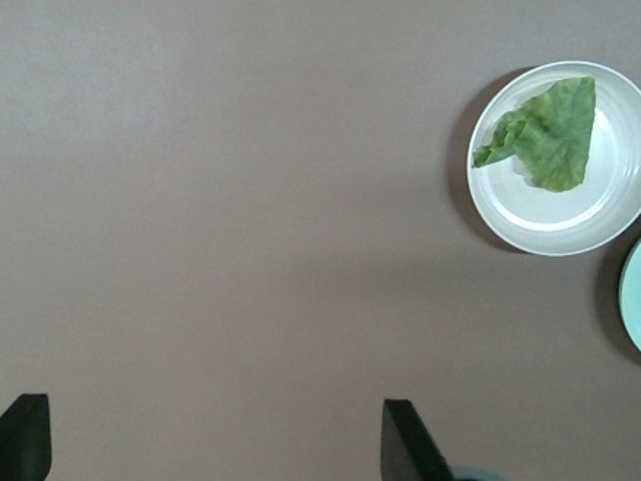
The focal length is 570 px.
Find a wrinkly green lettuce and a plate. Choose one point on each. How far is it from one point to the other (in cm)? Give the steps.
Wrinkly green lettuce: at (547, 133), depth ≈ 56.7 cm
Plate: at (544, 222), depth ≈ 59.4 cm
Offset across the image ≈ 9.1 cm
Depth offset = 59.4 - 56.7 = 2.7 cm
Total distance = √(offset across the image² + depth offset²) = √(9.1² + 2.7²) = 9.5 cm
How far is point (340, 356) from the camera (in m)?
0.63
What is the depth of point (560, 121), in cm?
56.5
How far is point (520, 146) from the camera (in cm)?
57.2
